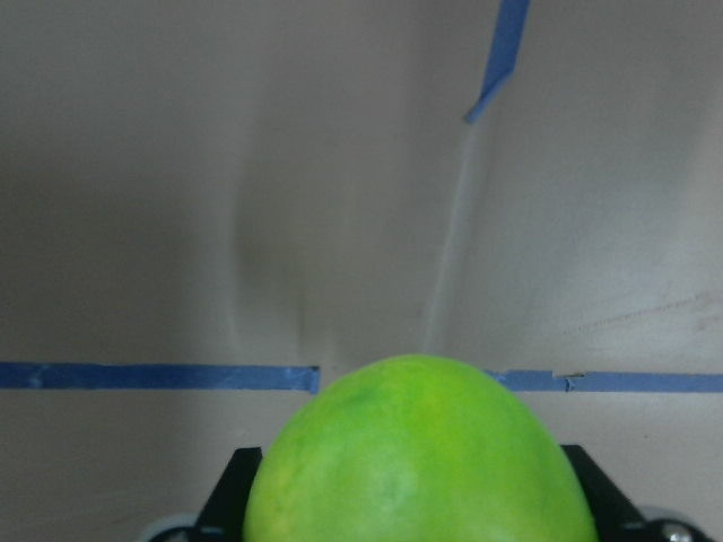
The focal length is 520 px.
### How far does the spot at pixel column 254, row 337 lie from the point of view of this shot?
18.5 centimetres

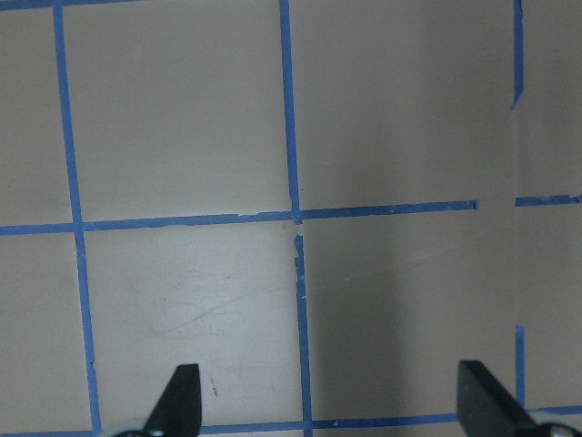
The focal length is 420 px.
### How far does the spot at pixel column 271, row 339 lie from the point of view of this shot?
47.1 centimetres

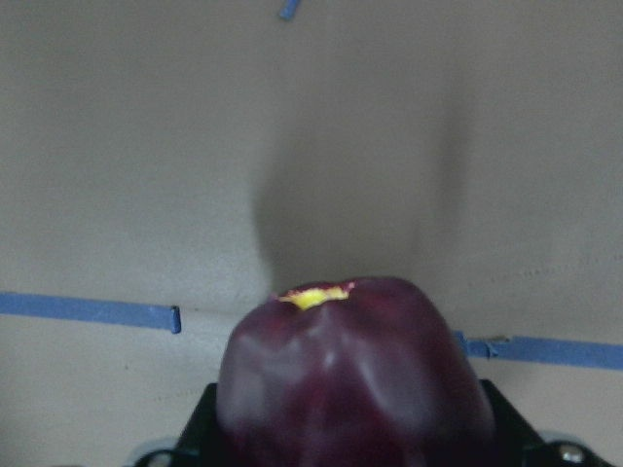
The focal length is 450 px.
### How far does the spot at pixel column 9, row 381 lie from the point of view of this shot?
18.9 centimetres

